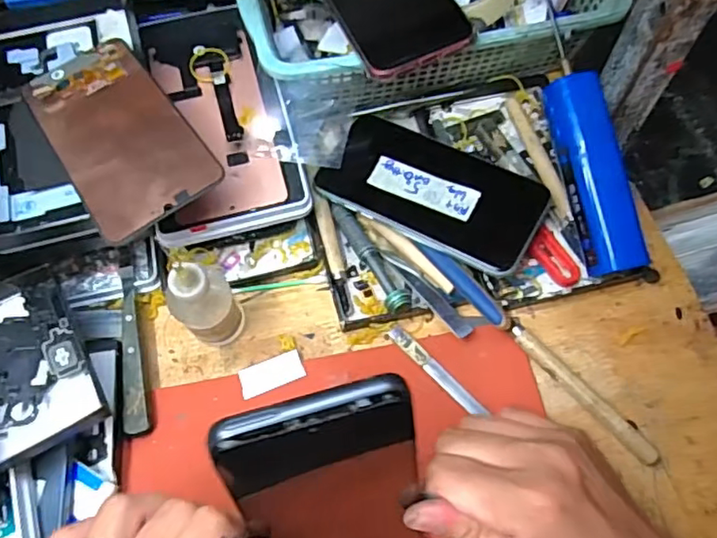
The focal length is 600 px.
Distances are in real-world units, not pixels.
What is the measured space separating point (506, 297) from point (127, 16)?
0.321 meters

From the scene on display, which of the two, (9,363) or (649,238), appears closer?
(9,363)

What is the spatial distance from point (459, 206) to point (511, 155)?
0.074m

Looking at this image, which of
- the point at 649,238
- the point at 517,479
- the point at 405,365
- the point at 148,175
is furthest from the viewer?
the point at 649,238

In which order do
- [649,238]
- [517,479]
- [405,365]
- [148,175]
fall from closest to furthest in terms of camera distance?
1. [517,479]
2. [148,175]
3. [405,365]
4. [649,238]

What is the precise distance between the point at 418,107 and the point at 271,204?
0.491 ft

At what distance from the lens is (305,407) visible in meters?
0.215

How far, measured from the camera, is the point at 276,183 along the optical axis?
0.384 meters

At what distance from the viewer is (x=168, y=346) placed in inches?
15.26

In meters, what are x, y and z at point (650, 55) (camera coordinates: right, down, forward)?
(0.168, -0.123, 0.343)

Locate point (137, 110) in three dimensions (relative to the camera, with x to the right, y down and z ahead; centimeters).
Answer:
(-13.4, -9.6, 36.1)

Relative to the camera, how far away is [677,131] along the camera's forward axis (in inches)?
26.36

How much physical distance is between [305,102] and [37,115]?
169 millimetres

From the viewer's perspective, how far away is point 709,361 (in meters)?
0.377

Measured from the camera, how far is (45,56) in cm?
39.7

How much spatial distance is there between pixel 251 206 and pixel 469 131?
176 millimetres

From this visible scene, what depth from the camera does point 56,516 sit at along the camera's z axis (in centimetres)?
32.0

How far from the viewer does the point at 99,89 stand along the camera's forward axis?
371mm

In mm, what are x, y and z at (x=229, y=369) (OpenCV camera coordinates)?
(-82, 64, 382)

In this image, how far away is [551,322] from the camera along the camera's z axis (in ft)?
1.280

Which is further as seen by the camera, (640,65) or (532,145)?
(532,145)

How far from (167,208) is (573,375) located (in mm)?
259

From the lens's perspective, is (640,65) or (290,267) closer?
(640,65)
